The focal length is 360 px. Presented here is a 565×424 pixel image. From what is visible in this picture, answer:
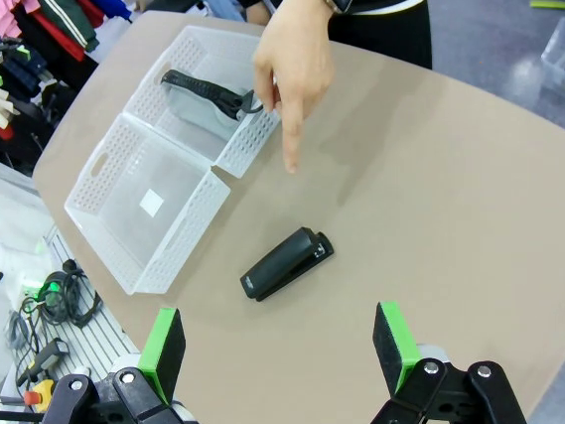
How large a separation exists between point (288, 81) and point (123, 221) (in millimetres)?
436

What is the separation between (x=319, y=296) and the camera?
0.433 meters

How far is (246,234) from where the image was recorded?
0.505 m

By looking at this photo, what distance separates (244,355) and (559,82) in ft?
5.126

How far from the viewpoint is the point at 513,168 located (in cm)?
37.9

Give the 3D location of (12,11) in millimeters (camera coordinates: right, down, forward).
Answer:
(-1315, -987, 1204)

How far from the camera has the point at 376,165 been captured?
0.457m

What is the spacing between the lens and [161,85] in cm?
59.7

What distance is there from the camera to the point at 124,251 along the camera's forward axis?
1.934 feet

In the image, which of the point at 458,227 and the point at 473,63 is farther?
the point at 473,63

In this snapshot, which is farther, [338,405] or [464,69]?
[464,69]

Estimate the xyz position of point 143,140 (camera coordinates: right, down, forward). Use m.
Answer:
(-0.274, -0.141, 0.669)

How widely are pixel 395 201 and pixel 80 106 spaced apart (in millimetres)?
866

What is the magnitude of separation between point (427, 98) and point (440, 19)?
1.492 metres

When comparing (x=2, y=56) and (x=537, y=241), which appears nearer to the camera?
(x=537, y=241)

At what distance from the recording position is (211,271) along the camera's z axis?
0.509 metres

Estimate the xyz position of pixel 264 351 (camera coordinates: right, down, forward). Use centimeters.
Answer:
(-2.2, 17.7, 43.8)

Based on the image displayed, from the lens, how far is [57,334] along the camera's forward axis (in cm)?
81.9

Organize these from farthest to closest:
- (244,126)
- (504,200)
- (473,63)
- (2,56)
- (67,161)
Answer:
(473,63) → (67,161) → (2,56) → (244,126) → (504,200)

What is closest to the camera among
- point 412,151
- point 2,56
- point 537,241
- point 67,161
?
point 537,241

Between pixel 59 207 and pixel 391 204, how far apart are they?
73.7 centimetres

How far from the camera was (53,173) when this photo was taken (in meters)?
0.817

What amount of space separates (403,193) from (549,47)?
4.396 feet
